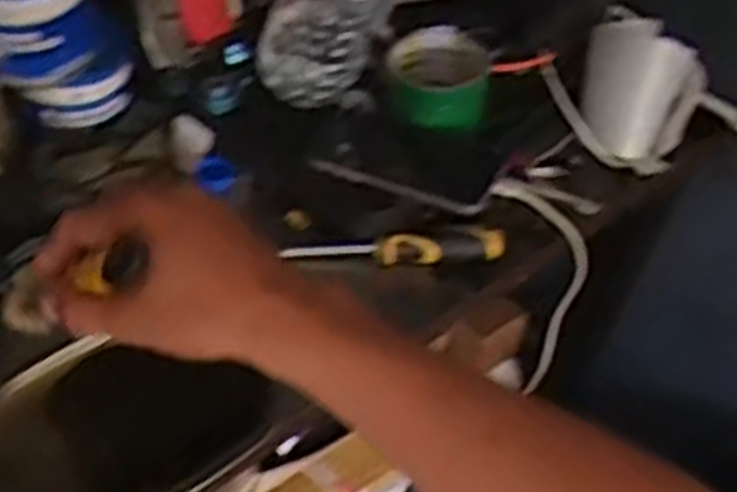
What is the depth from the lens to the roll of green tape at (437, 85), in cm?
86.3
